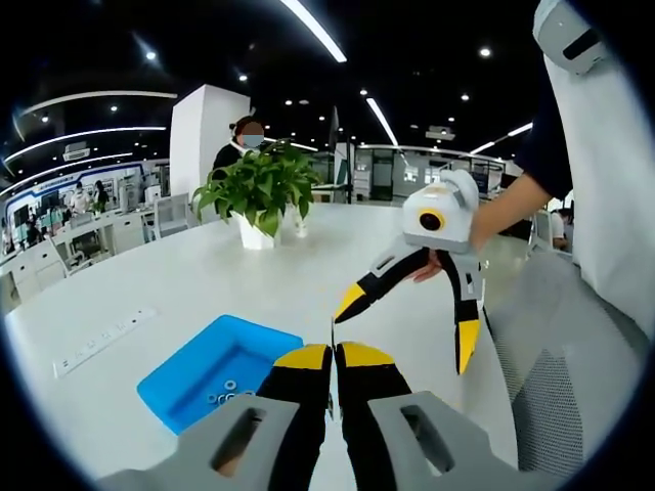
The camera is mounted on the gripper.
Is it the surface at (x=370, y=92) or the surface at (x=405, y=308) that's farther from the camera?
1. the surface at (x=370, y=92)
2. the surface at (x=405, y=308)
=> 1
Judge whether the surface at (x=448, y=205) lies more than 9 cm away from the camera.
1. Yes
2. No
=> 1
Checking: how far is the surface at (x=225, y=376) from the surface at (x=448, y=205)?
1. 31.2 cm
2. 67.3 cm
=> 1
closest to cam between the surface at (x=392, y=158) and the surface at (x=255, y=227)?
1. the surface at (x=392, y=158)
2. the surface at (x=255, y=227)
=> 2
